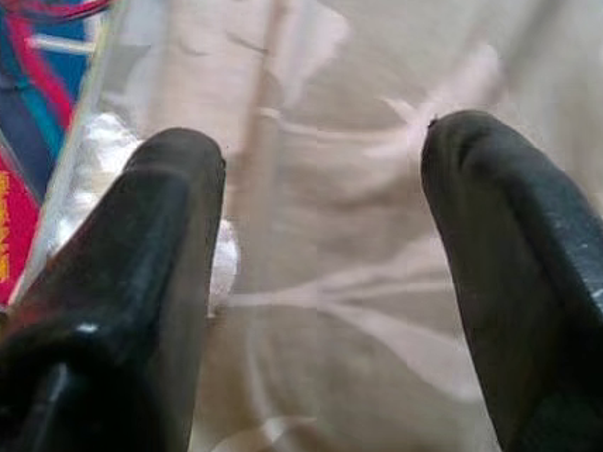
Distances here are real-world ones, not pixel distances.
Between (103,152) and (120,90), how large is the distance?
21 mm

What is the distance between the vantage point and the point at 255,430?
0.548 ft

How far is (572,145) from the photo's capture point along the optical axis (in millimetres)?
193

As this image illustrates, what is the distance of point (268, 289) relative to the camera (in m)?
0.17

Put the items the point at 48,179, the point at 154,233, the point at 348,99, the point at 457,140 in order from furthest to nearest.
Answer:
the point at 348,99, the point at 48,179, the point at 457,140, the point at 154,233

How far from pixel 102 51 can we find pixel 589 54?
0.17m

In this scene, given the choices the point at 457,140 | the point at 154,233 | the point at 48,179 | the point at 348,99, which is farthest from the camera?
the point at 348,99

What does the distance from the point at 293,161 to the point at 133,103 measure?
5.0 centimetres

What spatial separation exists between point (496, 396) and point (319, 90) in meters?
0.12

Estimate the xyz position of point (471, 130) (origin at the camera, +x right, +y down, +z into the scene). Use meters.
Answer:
(0.027, -0.015, 0.090)

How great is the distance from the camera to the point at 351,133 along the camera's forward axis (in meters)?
0.18

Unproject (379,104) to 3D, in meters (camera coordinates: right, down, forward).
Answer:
(0.025, -0.040, 0.182)

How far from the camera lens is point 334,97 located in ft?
0.59

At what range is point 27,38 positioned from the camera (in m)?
0.15

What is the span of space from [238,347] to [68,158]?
70mm

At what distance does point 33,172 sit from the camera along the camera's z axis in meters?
0.15

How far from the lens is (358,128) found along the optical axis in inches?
7.05

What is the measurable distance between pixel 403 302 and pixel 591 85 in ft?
0.35

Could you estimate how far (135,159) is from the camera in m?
0.08

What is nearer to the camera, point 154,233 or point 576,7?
point 154,233

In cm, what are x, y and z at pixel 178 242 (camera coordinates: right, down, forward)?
(-1.4, 0.2, 6.6)

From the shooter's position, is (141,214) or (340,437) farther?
(340,437)

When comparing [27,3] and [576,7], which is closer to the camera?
[27,3]
